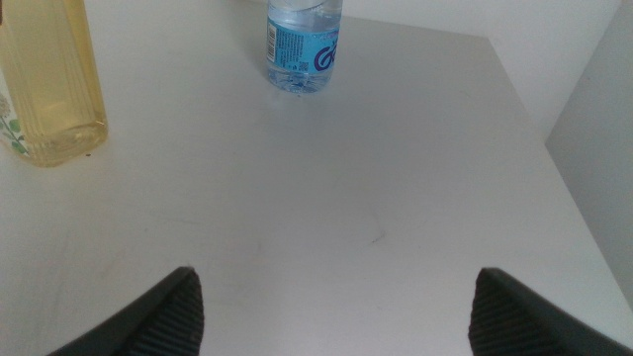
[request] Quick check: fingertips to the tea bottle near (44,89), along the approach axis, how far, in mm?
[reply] Around 184 millimeters forward.
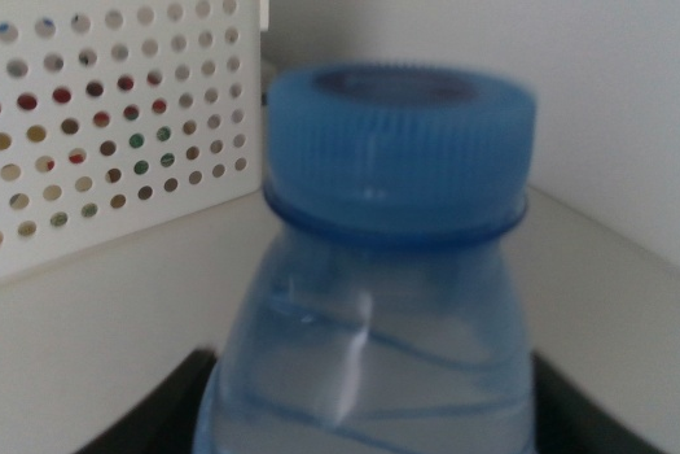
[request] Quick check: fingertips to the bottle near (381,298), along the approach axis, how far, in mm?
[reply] Around 205 millimeters forward.
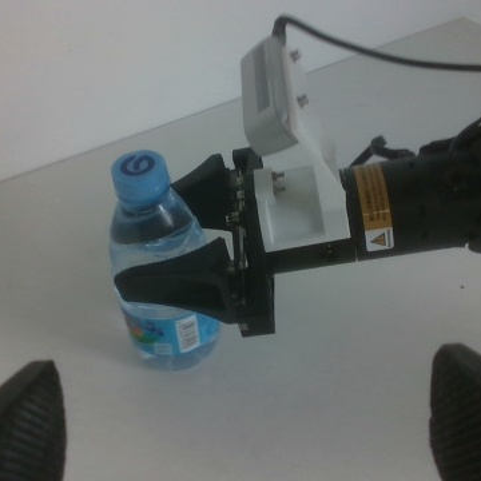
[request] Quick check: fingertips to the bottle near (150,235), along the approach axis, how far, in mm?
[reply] Around 220 millimeters forward.
